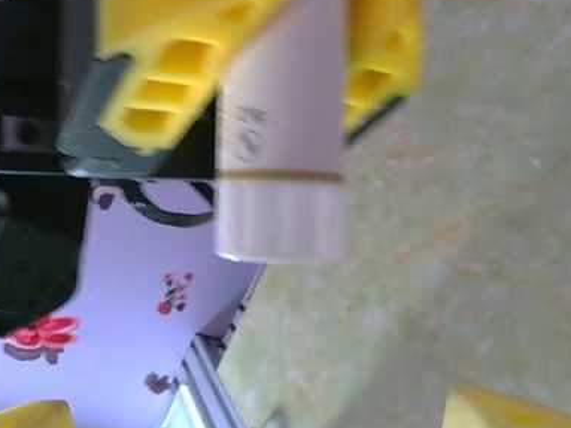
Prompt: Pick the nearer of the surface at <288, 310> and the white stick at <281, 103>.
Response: Pretty sure it's the white stick at <281, 103>.

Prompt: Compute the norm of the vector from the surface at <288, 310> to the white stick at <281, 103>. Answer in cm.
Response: I'd say 55.4 cm.

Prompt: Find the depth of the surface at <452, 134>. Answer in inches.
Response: Roughly 20.2 in.

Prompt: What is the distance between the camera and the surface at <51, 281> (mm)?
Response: The camera is 250 mm from the surface at <51, 281>.

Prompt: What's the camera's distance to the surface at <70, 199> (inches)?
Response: It's 9.7 in away.

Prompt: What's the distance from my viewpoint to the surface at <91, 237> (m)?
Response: I'd estimate 0.727 m.

